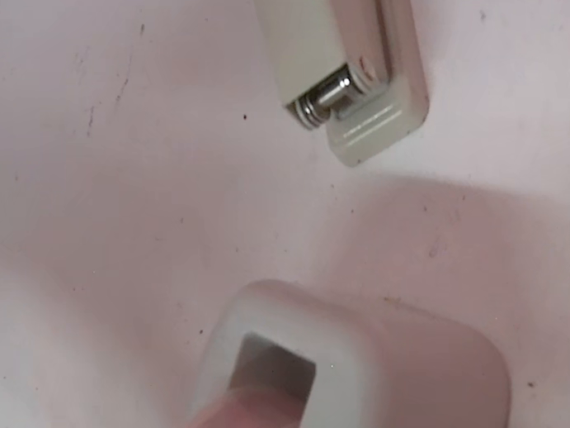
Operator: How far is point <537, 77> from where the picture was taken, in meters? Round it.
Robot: 0.14 m
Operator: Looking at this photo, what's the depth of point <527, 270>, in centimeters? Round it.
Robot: 13 cm
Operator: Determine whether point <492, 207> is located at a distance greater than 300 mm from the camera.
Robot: no
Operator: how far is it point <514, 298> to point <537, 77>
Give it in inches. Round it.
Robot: 2 in
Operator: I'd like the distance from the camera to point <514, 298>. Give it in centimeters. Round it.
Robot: 13 cm
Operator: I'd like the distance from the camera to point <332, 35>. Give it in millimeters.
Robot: 154 mm
